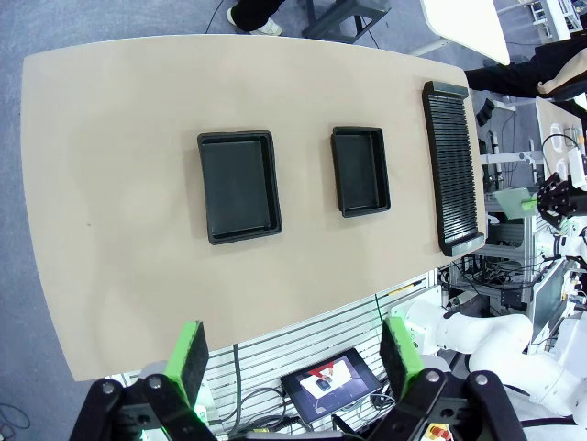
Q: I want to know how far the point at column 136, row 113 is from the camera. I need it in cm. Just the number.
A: 50.4
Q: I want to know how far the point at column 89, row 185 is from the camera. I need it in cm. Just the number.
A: 47.7
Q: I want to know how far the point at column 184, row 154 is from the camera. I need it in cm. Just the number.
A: 55.0
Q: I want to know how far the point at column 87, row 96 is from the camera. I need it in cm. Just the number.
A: 46.0
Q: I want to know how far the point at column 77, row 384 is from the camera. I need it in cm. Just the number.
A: 116.4
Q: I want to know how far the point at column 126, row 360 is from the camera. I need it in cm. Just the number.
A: 51.5
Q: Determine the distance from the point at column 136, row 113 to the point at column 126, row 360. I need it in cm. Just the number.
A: 44.1
